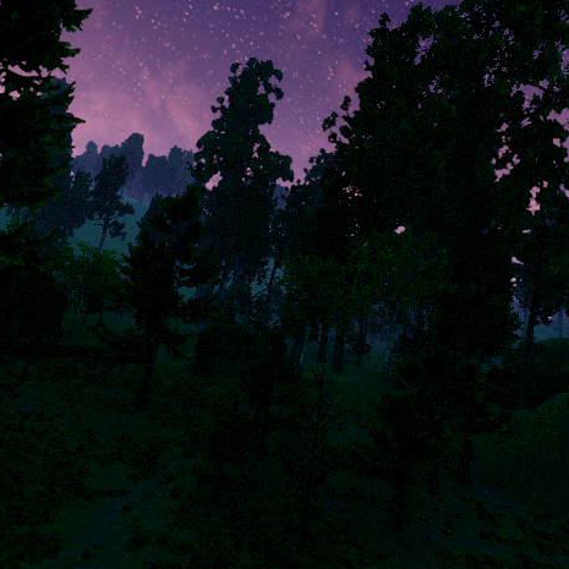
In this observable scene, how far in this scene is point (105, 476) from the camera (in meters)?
18.0

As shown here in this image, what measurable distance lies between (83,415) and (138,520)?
34.6 feet

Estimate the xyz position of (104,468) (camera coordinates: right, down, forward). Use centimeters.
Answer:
(-817, 816, 1859)

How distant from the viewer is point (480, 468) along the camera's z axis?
76.9ft

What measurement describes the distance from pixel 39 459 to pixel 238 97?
2795 inches

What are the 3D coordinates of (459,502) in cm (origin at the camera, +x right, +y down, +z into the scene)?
(813, 996, 1952)

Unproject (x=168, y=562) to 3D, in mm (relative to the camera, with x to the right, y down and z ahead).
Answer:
(-3312, 7764, 11941)

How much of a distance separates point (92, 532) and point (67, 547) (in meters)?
0.80

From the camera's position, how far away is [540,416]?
23868mm

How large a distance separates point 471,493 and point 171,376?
23796 millimetres

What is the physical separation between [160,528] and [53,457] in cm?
801

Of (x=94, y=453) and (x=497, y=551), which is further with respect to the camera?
(x=94, y=453)

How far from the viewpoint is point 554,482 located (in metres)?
21.0

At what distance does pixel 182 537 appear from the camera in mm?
13269

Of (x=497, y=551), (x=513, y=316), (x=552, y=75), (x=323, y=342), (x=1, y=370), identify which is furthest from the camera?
(x=513, y=316)

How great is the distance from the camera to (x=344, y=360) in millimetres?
70445

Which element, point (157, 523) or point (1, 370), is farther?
point (1, 370)

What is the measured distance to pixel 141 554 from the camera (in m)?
12.4

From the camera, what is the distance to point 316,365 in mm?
49908

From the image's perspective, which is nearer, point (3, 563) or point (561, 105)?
point (3, 563)

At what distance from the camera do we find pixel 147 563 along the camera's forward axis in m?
12.0

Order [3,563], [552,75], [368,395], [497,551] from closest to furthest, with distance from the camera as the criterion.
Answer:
[3,563]
[497,551]
[368,395]
[552,75]

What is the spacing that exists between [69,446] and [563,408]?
26058mm
